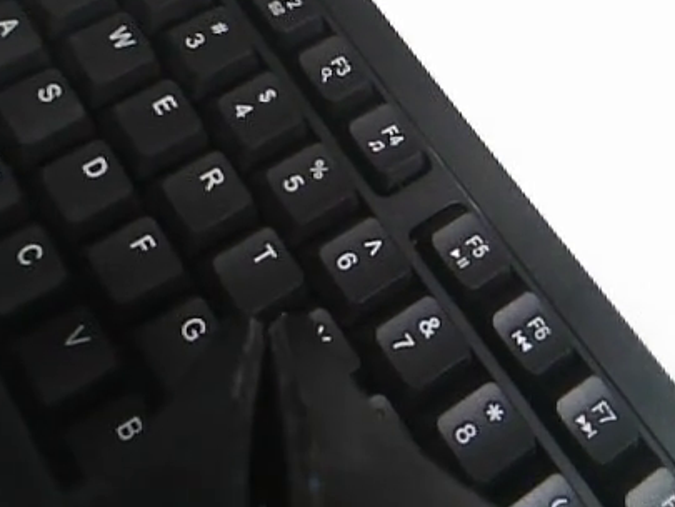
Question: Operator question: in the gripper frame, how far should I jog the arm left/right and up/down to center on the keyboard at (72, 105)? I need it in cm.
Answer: Shift 4 cm left and 3 cm up.

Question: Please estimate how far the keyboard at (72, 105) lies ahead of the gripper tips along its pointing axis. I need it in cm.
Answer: Roughly 6 cm.

